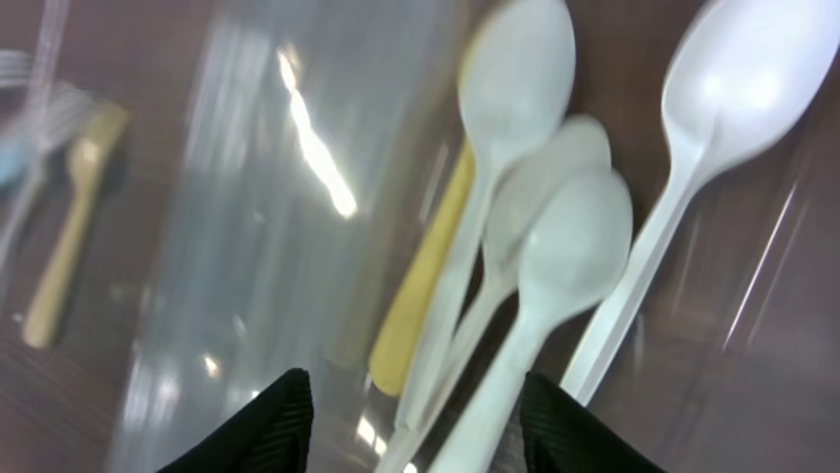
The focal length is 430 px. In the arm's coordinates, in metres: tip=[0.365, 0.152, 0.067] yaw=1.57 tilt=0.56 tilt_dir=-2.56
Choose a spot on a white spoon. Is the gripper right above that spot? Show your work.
White spoon: at (756, 51)
Going straight down, the gripper lands at: (479, 331)
Error right in the picture ≈ 0.086 m
Error up in the picture ≈ 0.091 m
Picture right, in the arm's axes = (cos(yaw), sin(yaw)) = (cos(1.57), sin(1.57)) = (0.001, 1.000)
Picture up, in the arm's axes = (-sin(yaw), cos(yaw)) = (-1.000, 0.001)
Move = error right · picture right + error up · picture up = 0.086 · (0.001, 1.000) + 0.091 · (-1.000, 0.001) = (-0.091, 0.086) m
New position = tip + move = (0.365, 0.152) + (-0.091, 0.086) = (0.274, 0.238) m
Length of the move = √((-0.091)² + 0.086²) = 0.125 m
Lined up (within 0.02 m)? 0.125 ≥ 0.02, so no
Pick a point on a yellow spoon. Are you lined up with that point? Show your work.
Yellow spoon: at (95, 145)
Going straight down, the gripper lands at: (479, 331)
Error right in the picture ≈ -0.230 m
Error up in the picture ≈ 0.092 m
Picture right, in the arm's axes = (cos(yaw), sin(yaw)) = (cos(1.57), sin(1.57)) = (0.001, 1.000)
Picture up, in the arm's axes = (-sin(yaw), cos(yaw)) = (-1.000, 0.001)
Move = error right · picture right + error up · picture up = -0.230 · (0.001, 1.000) + 0.092 · (-1.000, 0.001) = (-0.092, -0.230) m
New position = tip + move = (0.365, 0.152) + (-0.092, -0.230) = (0.273, -0.078) m
Length of the move = √((-0.092)² + (-0.230)²) = 0.248 m
Lined up (within 0.02 m)? 0.248 ≥ 0.02, so no
